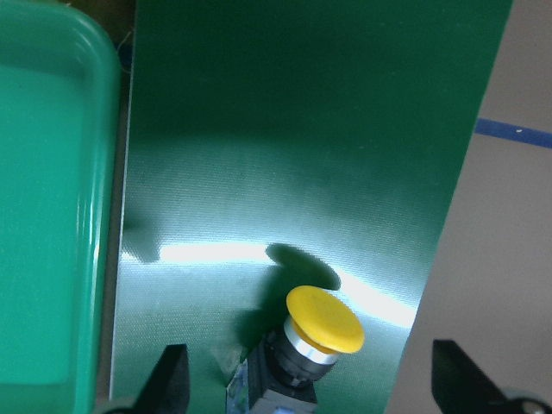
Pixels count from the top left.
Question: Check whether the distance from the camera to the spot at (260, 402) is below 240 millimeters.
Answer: yes

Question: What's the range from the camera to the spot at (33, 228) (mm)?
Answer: 228 millimeters

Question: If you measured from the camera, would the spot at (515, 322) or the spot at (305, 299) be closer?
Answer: the spot at (305, 299)

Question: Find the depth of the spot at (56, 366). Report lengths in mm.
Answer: 258 millimeters

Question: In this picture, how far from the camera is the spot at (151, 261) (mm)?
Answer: 176 millimeters

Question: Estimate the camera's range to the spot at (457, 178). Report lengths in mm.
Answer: 186 millimeters

